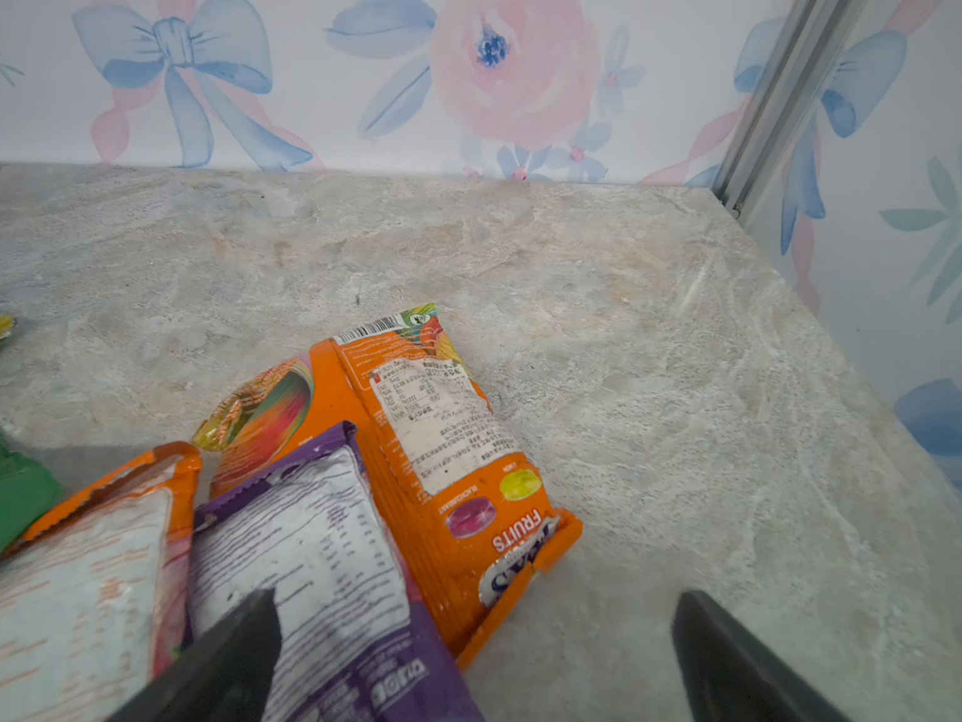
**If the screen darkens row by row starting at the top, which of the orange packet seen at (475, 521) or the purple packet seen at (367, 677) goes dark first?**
the orange packet

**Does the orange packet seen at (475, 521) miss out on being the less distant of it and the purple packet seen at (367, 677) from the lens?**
yes

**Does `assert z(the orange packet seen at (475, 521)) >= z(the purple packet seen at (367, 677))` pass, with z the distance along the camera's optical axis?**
yes

